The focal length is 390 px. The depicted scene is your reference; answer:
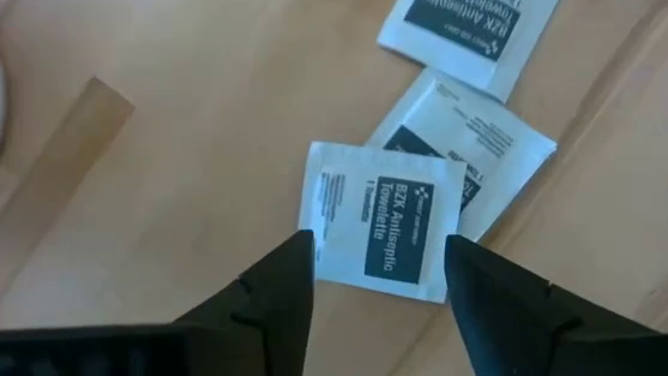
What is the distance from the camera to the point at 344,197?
0.477 ft

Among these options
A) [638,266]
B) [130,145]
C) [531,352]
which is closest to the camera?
[531,352]

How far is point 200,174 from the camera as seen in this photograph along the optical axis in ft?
0.50

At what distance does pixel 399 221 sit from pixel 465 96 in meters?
0.05

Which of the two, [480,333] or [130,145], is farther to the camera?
[130,145]

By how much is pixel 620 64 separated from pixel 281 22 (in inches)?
4.93

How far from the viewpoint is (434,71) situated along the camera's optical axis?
14.1cm

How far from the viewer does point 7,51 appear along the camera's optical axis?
16.2cm

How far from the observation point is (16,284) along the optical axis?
16.4 cm

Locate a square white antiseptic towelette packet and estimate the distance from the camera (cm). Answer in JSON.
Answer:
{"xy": [378, 220], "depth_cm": 14.3}

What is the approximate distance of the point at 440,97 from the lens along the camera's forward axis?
0.14 metres

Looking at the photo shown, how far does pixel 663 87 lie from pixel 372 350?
0.465 feet

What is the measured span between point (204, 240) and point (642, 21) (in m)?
0.18

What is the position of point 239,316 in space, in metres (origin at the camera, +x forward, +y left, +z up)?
(0.063, 0.015, -0.020)

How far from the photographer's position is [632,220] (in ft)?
0.44

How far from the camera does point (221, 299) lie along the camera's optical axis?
69 mm

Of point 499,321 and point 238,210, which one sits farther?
point 238,210

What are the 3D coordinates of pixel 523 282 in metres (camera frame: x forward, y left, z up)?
(0.074, -0.037, -0.019)
